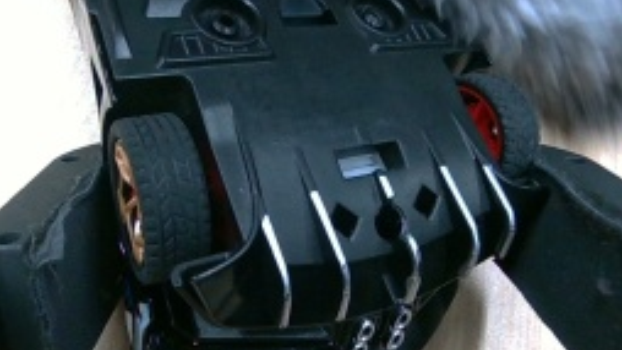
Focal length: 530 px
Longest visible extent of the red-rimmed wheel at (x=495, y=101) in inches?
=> It's 0.6 inches long.
